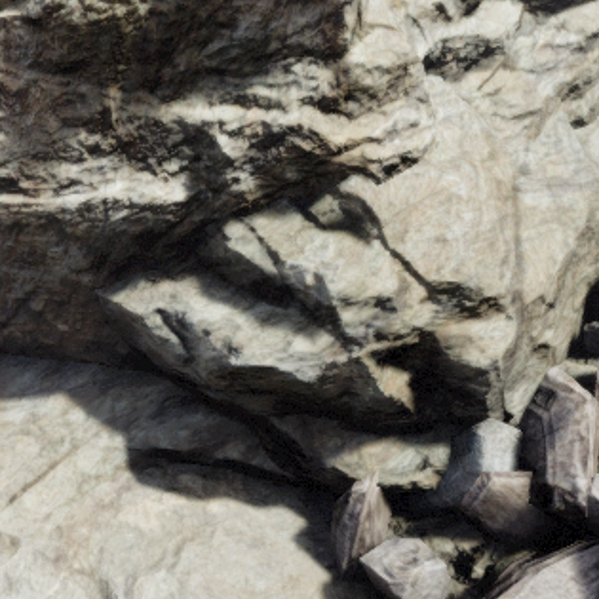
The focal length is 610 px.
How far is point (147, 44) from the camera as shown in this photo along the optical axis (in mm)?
4285

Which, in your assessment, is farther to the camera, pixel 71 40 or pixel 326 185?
pixel 326 185

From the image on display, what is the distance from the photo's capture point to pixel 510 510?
470 centimetres

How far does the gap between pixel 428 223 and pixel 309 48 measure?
1487mm

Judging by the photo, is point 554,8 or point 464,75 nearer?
point 464,75

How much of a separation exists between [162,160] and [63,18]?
45.2 inches

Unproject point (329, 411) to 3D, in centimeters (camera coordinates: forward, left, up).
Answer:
(529, -23, -98)

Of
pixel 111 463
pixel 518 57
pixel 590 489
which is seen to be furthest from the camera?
pixel 518 57

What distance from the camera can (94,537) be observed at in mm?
5212

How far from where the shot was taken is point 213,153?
4.62 meters

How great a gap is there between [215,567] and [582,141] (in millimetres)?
5111

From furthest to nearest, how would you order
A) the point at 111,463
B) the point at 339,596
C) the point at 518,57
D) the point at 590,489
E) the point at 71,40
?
the point at 518,57 > the point at 111,463 > the point at 339,596 > the point at 590,489 > the point at 71,40

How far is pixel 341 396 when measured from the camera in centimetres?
496

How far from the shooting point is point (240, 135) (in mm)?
4595

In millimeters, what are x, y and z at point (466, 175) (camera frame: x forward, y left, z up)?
(5015, -1200, 892)

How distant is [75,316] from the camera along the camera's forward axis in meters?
5.57

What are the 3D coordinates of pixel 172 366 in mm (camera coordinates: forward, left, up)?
(5430, 1185, -616)

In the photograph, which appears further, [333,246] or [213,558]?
[213,558]

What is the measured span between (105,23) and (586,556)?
4.77 meters

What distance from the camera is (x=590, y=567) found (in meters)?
4.23

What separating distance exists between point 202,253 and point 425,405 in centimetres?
221

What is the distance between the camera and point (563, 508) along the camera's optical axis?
175 inches

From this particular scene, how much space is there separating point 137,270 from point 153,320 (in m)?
0.48
